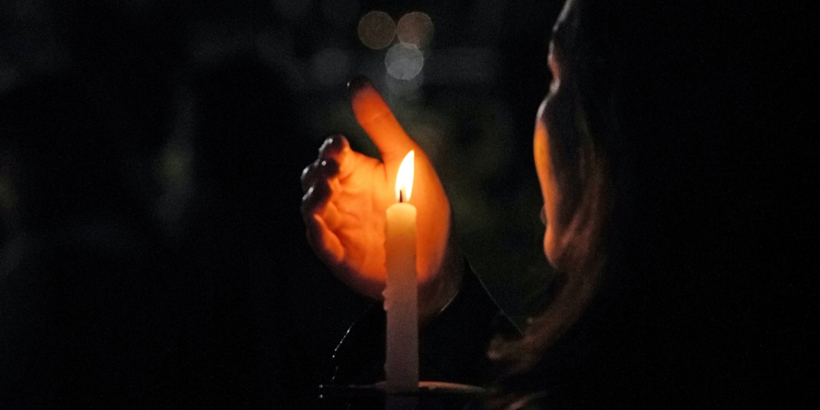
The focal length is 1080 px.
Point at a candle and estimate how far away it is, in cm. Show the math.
Position in the image: (402, 285)
Edges: (400, 390), (410, 151)
Size in pixels = √((410 − 400)² + (390 − 151)²) = 239 px
Actual size ≈ 14.0 cm
Distance = focal length × actual size ÷ size in pixels = 1080 × 14.0 ÷ 239 = 63.3 cm
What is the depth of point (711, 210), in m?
0.858
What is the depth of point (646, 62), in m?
0.849
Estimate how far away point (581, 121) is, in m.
0.826
